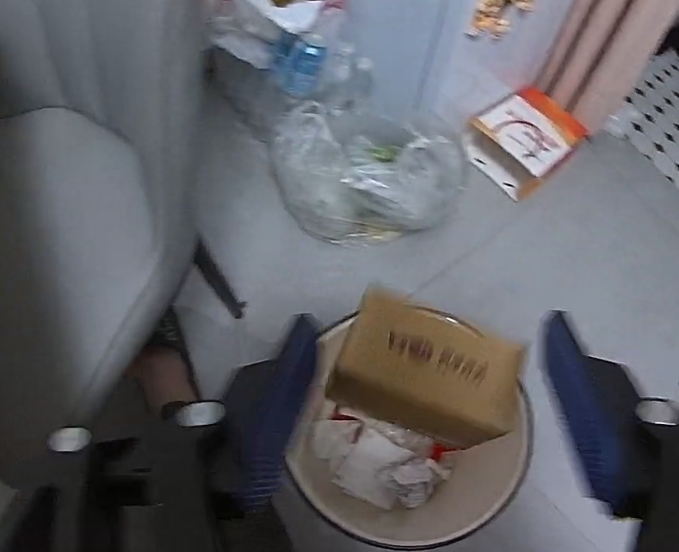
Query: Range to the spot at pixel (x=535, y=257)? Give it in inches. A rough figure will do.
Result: The depth is 40 in.
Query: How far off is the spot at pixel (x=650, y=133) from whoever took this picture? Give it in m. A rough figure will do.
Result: Roughly 1.24 m from the viewpoint.
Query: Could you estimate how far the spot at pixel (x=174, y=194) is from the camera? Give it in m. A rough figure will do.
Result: 0.41 m, roughly.
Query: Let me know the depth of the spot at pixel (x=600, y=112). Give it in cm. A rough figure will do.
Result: About 105 cm from the camera.
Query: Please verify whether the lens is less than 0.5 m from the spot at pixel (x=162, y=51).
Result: Yes
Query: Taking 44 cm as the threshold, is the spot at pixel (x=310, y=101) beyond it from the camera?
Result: Yes
